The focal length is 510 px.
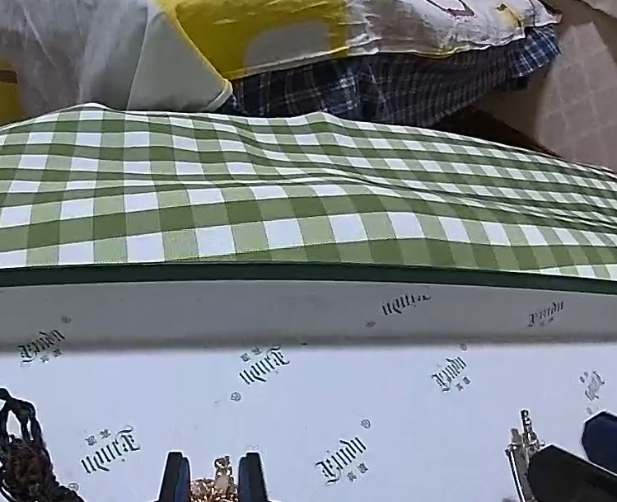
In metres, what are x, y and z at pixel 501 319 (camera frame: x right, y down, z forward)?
(0.080, 0.025, 0.198)

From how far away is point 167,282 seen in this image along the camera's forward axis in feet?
0.500

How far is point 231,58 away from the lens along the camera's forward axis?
0.372m

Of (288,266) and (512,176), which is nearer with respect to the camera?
(288,266)

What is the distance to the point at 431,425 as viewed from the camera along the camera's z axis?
16.5cm

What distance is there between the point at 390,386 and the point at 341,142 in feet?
0.713

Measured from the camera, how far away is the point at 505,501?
148 millimetres

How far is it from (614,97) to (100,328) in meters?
1.650

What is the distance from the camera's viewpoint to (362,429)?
15.9 centimetres

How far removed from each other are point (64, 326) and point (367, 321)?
0.347 ft

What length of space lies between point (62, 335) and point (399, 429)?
11.8 cm

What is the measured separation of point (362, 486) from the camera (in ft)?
0.469

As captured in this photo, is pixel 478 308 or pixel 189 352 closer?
pixel 189 352

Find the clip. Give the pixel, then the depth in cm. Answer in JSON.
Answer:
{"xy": [529, 480], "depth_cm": 13.4}

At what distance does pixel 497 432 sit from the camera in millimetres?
169

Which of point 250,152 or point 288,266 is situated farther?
point 250,152

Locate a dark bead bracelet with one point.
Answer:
[34,471]

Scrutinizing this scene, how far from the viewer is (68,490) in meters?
0.116

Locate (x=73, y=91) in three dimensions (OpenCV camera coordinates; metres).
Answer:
(-0.185, -0.139, 0.374)
